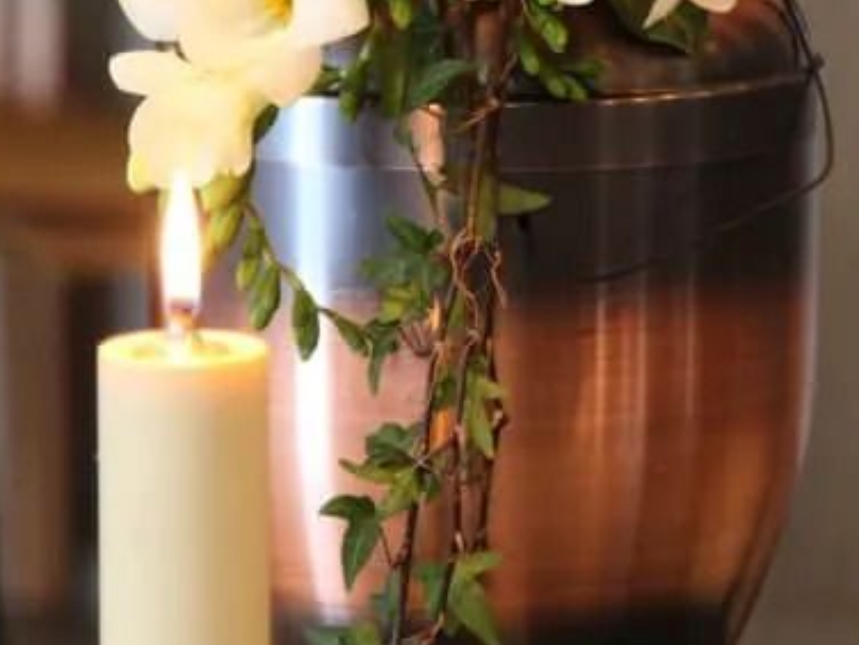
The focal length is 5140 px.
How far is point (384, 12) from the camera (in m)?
1.526
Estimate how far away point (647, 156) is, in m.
1.540
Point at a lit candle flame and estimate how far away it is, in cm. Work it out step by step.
Position in the image: (181, 259)
Edges: (177, 179), (181, 337)
Size in the image = sqrt((181 - 177)^2 + (337 - 179)^2) = 158 px
Actual size: about 4.5 cm
Distance from the camera = focal length * actual size / size in the image = 5140 * 4.5 / 158 = 146.4 cm
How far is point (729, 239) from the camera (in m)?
1.562
